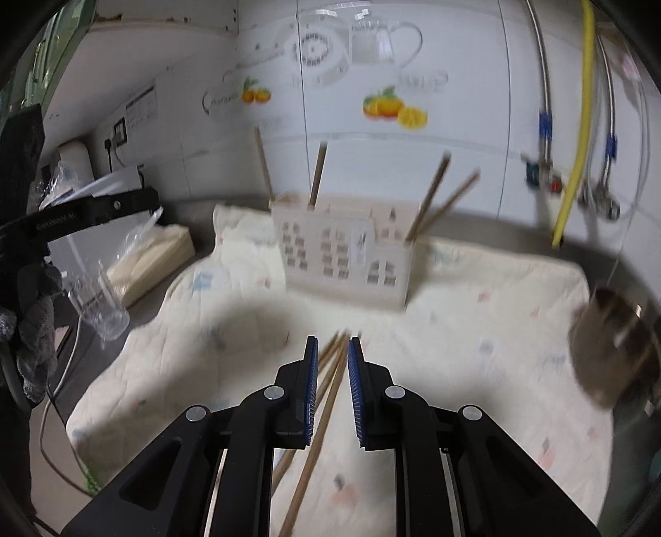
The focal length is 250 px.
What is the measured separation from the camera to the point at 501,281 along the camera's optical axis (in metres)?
0.352

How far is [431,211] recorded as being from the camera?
375mm

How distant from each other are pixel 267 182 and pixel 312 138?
0.396 ft

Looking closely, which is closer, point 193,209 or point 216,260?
point 216,260

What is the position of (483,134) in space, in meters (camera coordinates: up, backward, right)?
(0.220, -0.282, 0.230)

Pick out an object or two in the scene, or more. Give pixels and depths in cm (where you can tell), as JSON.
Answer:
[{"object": "steel pot", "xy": [612, 351]}, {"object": "clear glass", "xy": [103, 310]}, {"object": "cream plastic utensil holder", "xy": [343, 252], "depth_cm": 31.6}]

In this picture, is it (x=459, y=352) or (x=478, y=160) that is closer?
(x=459, y=352)

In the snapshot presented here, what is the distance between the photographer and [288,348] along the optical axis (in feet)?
1.010

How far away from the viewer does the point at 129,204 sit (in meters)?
0.139

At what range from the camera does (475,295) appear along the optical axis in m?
0.358

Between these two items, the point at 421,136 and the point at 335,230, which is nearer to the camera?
the point at 335,230

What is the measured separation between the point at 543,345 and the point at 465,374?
14.8 centimetres

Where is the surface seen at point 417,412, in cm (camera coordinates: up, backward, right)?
(-3.8, -6.4, 2.5)

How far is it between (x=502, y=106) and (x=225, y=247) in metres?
0.565

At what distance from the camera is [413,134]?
325 mm

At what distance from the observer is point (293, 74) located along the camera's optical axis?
317 millimetres

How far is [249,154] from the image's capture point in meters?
0.432

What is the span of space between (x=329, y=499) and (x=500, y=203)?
453mm
